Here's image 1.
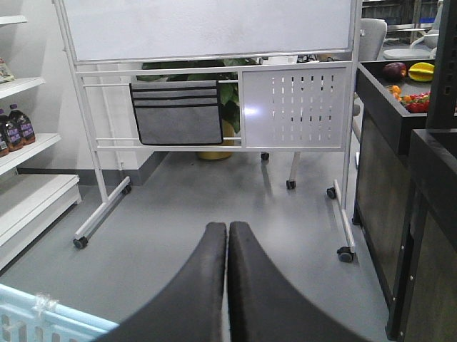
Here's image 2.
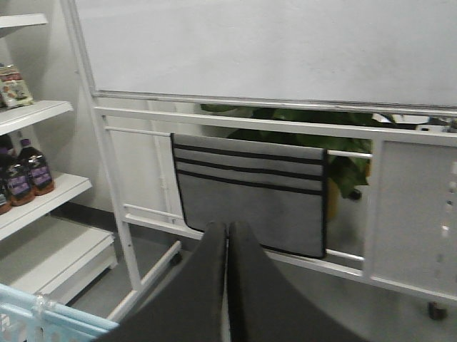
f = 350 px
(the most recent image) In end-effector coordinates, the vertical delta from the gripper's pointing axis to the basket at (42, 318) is 16.4 centimetres down.
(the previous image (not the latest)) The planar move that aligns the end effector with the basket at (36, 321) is 17.9 centimetres to the left and 19.4 centimetres down.
